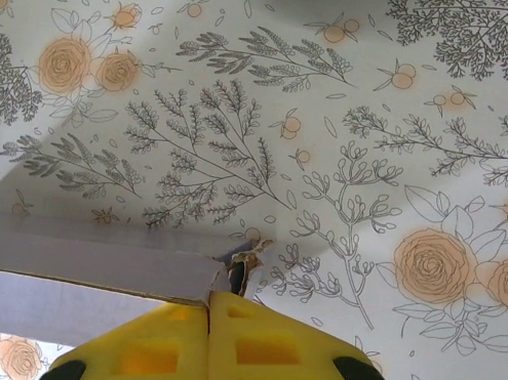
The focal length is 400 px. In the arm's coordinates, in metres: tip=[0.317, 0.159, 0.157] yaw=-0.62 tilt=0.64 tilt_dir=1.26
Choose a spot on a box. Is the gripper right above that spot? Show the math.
Box: at (62, 281)
Where the gripper would land: (259, 264)
Offset right in the image ≈ -0.032 m
Offset up in the image ≈ 0.009 m, ignoring height (the point only appears below the landing spot because of the viewpoint)
Image right, in the arm's axes = (cos(yaw), sin(yaw)) = (cos(-0.62), sin(-0.62)) = (0.814, -0.581)
Image up, in the arm's axes = (-sin(yaw), cos(yaw)) = (0.581, 0.814)
Move = offset right * image right + offset up * image up = -0.032 * (0.814, -0.581) + 0.009 * (0.581, 0.814) = (-0.021, 0.026) m
Target = tip + move = (0.317, 0.159) + (-0.021, 0.026) = (0.296, 0.185) m
Distance to move = sqrt((-0.021)^2 + 0.026^2) = 0.033 m
Lined up (within 0.02 m)? 0.033 >= 0.02, so no
